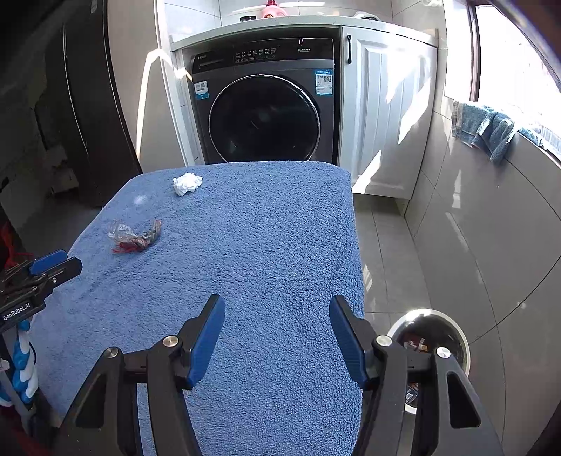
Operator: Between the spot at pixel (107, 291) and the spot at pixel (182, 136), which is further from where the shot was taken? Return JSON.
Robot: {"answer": "spot at pixel (182, 136)"}
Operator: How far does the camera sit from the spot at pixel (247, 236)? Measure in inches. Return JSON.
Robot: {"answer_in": 12.3}
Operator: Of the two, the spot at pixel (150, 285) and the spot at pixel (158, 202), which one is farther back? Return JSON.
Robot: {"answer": "spot at pixel (158, 202)"}
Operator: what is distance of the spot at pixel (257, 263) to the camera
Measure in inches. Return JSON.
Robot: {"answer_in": 10.9}
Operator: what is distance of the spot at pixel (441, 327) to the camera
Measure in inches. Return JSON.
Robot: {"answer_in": 15.3}
